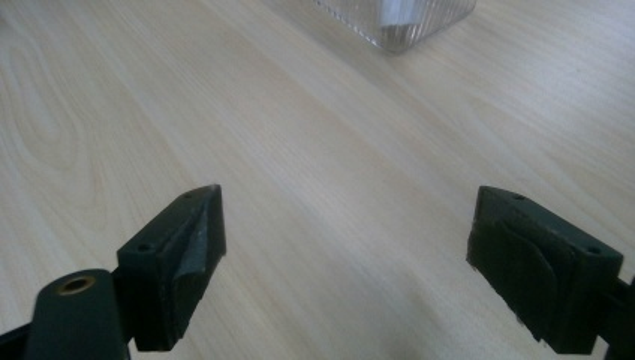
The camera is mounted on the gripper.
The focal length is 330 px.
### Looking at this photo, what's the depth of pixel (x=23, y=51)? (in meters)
0.220 m

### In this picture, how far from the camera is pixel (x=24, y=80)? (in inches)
8.1 in

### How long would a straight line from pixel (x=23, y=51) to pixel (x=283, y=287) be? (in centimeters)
24.2 cm

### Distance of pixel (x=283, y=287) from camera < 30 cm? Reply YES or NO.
YES

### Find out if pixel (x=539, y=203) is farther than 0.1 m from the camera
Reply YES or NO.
YES

